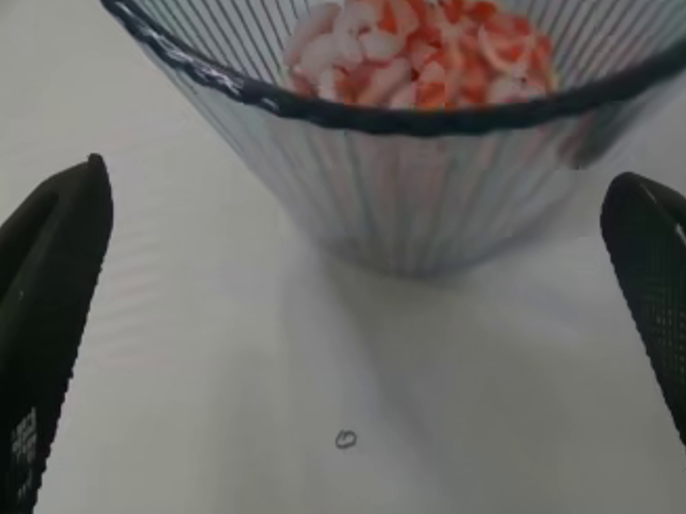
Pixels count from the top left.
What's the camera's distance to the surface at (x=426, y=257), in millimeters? The surface at (x=426, y=257) sits about 142 millimeters away.
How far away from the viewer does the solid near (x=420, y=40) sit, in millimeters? Approximately 159 millimeters.
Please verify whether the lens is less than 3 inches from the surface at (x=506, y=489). nope
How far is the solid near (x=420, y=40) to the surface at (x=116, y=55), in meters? Looks like 0.09 meters.
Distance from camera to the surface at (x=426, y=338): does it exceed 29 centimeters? nope
